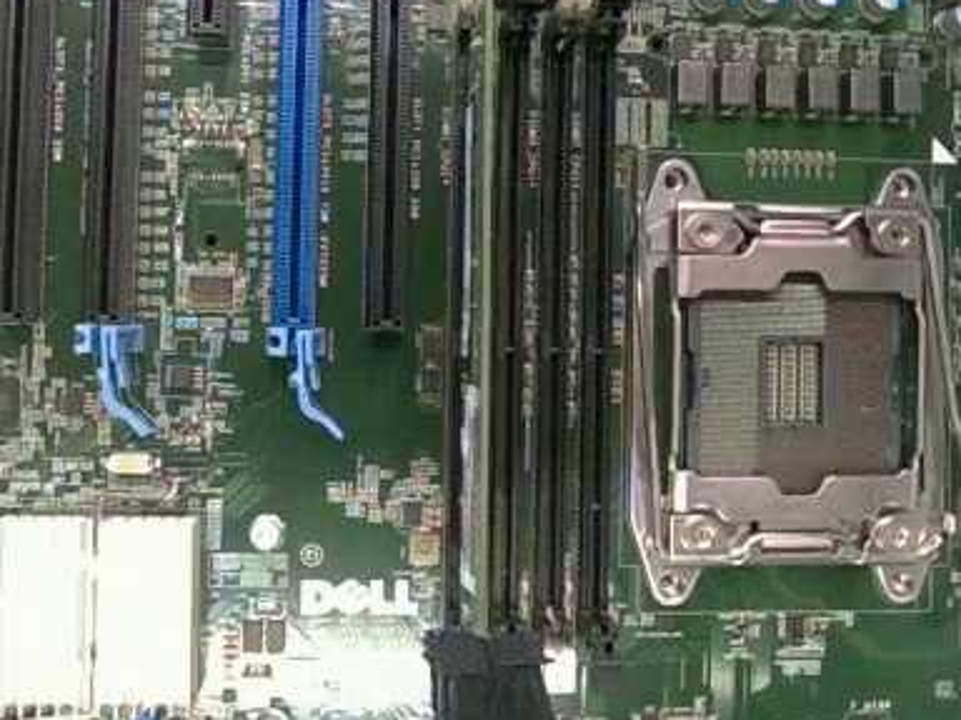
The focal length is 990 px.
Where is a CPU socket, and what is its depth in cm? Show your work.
Pixel: (799, 431)
Opposite edges: (800, 208), (800, 563)
Apparent size = 563 - 208 = 355 px
True size ~ 8.3 cm
Depth = focal length * true size / apparent size = 990 * 8.3 / 355 = 23.1 cm
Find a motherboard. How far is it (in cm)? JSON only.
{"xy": [386, 206], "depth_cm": 22.7}
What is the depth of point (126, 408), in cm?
22.2
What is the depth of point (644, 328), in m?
0.23
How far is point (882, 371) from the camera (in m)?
0.23
